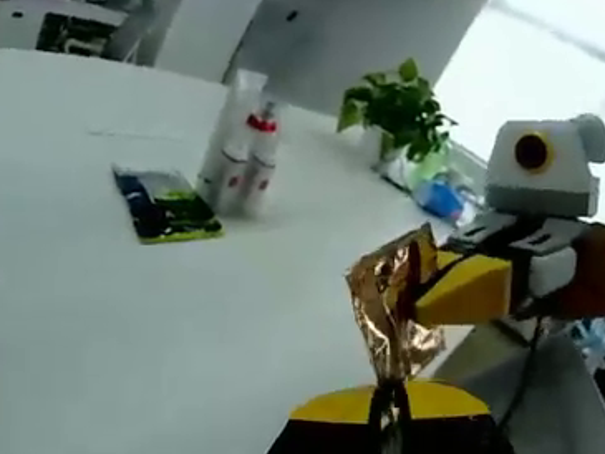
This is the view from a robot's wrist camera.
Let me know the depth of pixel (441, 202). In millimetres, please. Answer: 906 millimetres
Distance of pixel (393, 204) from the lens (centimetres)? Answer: 85.5 centimetres
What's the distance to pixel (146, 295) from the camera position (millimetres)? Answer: 295 millimetres
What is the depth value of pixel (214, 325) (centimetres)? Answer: 30.4 centimetres
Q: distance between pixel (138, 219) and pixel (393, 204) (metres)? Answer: 0.637 metres
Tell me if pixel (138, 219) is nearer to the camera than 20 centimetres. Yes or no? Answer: no
